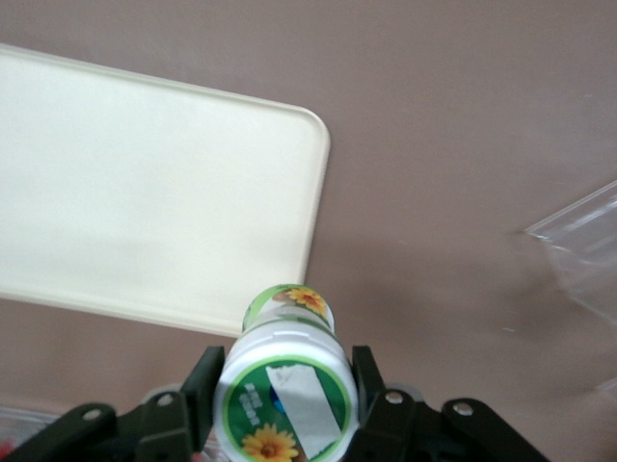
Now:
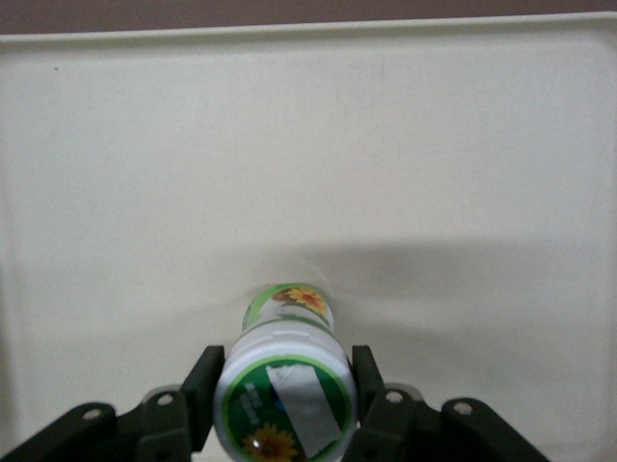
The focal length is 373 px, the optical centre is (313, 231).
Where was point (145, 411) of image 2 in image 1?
on the gripper
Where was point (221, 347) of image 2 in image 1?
on the gripper
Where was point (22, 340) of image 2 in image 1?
out of view
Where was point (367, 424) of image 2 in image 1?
on the gripper
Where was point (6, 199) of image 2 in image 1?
out of view
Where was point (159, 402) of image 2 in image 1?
on the gripper
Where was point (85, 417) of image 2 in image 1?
on the gripper
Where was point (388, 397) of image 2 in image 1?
on the gripper
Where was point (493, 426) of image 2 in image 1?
on the gripper
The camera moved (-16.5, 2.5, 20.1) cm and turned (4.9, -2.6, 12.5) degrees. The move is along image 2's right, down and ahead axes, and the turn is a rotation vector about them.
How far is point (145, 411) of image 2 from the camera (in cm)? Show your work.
Match in image 1: it moves with the camera, so can't triangulate
Depth ≈ 10.0 cm
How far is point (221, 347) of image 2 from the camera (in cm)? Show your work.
Match in image 1: it moves with the camera, so can't triangulate
Depth ≈ 14.2 cm
